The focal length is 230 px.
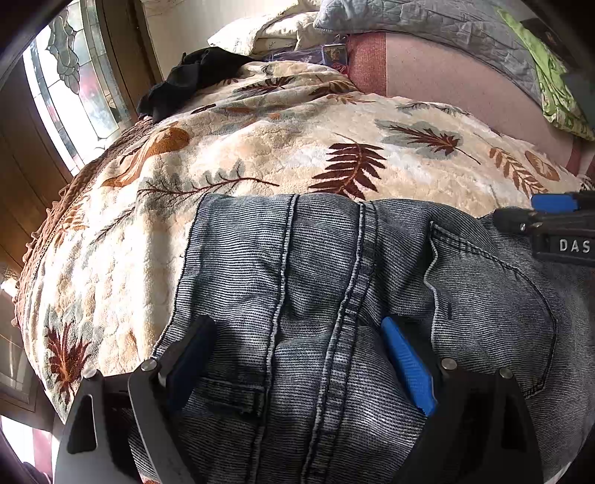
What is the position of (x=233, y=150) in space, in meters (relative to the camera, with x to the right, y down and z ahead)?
(-0.067, -0.113, 0.220)

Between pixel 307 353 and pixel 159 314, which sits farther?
pixel 159 314

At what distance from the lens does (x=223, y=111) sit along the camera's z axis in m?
0.285

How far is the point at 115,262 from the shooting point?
0.512ft

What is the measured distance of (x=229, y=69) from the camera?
0.442 meters

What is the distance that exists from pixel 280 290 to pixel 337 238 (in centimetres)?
3.7

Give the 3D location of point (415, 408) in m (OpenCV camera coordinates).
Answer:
(0.047, 0.060, 0.066)

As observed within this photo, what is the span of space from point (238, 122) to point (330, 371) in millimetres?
339

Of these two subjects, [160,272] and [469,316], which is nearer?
[469,316]

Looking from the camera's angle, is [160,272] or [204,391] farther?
[160,272]

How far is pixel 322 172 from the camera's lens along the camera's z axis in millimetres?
204

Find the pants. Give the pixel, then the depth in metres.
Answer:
(334, 297), 0.103 metres

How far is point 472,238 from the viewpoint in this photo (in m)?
0.121

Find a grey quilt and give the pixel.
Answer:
[427,21]

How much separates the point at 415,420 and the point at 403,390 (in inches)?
0.58

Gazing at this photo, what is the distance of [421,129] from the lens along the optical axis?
0.871 feet

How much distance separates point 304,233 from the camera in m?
0.113

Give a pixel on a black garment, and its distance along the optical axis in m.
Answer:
[186,81], 0.392 m

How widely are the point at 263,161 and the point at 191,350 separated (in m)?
0.185

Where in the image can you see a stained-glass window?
(71, 81)

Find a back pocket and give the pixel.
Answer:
[491,305]

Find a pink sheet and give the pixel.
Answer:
(445, 81)

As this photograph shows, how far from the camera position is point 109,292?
0.454 ft
